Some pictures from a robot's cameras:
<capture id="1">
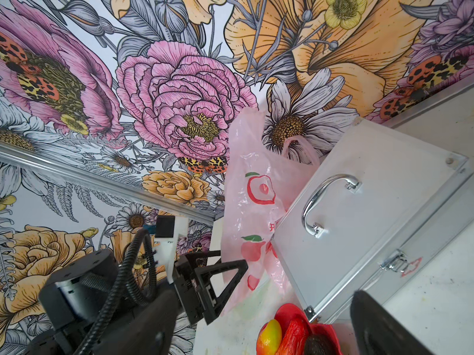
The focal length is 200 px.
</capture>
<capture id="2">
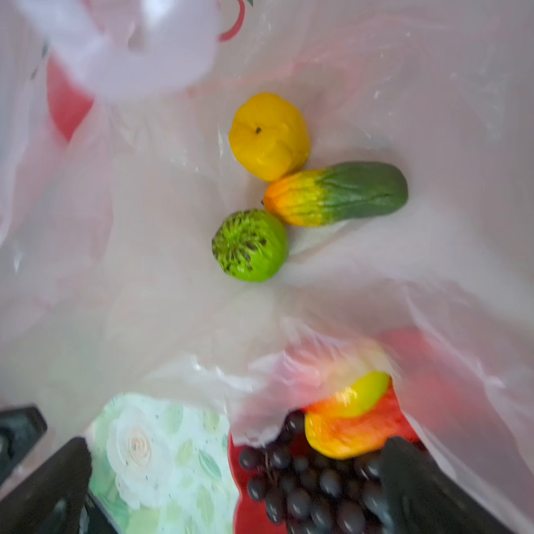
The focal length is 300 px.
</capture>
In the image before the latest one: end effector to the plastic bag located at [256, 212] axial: 0.252 meters
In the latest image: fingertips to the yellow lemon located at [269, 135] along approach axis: 0.237 meters
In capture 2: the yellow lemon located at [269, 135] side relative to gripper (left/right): right
